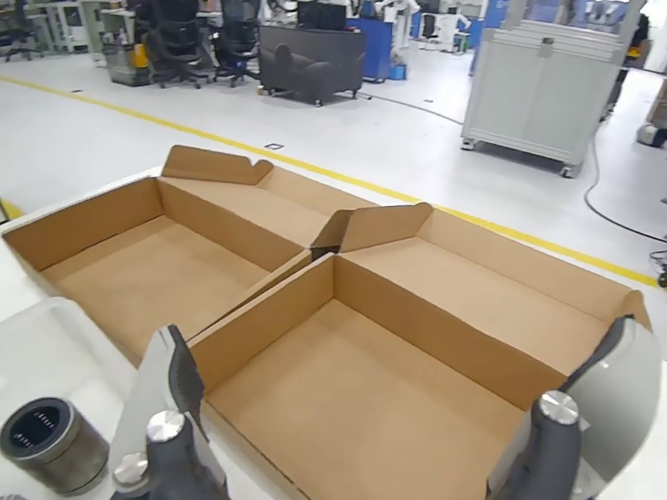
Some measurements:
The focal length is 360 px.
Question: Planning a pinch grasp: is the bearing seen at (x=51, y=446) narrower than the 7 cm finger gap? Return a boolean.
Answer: true

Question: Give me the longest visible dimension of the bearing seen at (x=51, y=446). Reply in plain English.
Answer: The estimated length of the bearing seen at (x=51, y=446) is 8.1 cm.

